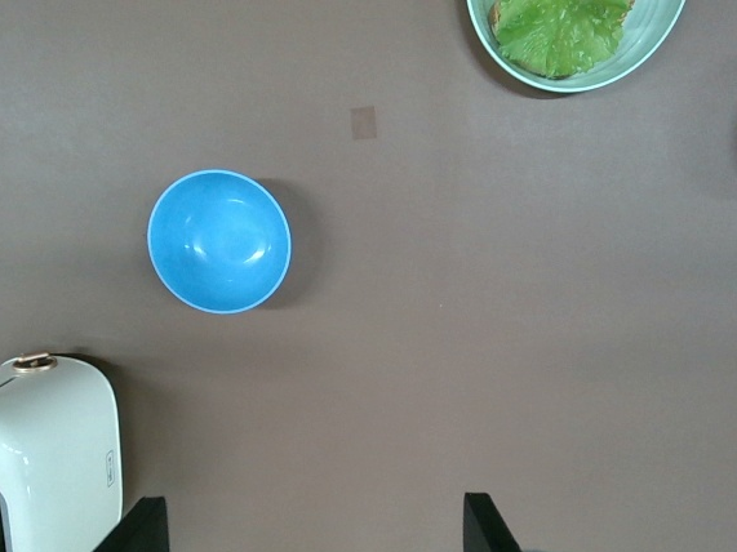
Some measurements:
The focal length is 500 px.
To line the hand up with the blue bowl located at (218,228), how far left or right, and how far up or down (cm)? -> 12.6 cm to the left, 12.0 cm up
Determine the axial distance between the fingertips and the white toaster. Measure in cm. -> 25.1 cm
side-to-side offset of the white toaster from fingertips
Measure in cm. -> 26.6 cm to the left
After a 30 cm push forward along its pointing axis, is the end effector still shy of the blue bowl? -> yes
